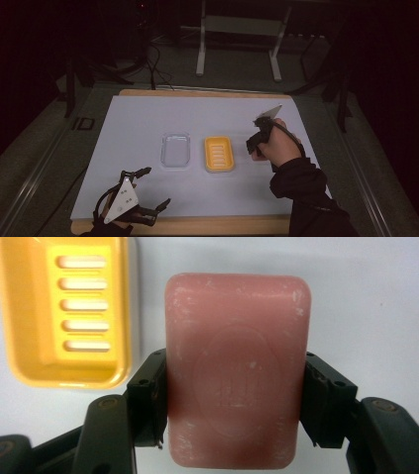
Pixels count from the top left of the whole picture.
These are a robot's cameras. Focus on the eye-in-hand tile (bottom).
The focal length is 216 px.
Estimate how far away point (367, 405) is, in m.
0.061
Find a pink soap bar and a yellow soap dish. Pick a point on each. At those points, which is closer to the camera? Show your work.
Pink soap bar: at (237, 370), depth: about 6.8 cm
Yellow soap dish: at (30, 311), depth: about 17.0 cm
Depths: 6.8 < 17.0
Closer to the camera: pink soap bar
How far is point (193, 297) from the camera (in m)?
0.064
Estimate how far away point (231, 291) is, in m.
0.064
